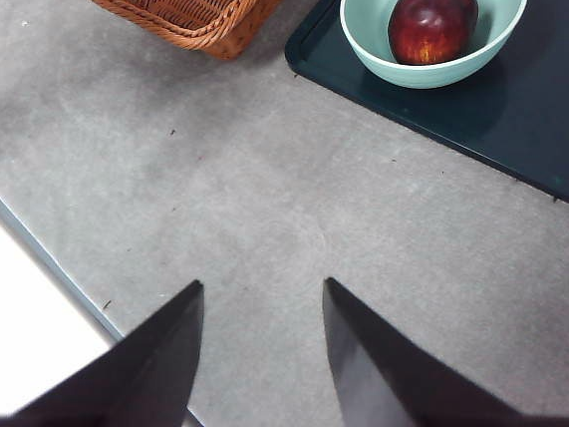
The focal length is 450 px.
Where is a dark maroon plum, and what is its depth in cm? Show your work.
Pixel: (432, 19)
Edge pixels: (390, 19), (475, 19)
Span in the image = 475 − 390 = 85 px
Real span ≈ 5.6 cm
Distance = focal length × real span / span in the image = 450 × 5.6 / 85 = 29.6 cm
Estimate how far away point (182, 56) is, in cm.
44.5
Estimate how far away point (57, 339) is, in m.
0.36
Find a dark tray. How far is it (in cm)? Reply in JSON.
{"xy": [492, 118], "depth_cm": 31.7}
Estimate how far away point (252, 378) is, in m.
0.30
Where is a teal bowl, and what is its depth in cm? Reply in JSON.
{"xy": [364, 7], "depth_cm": 34.2}
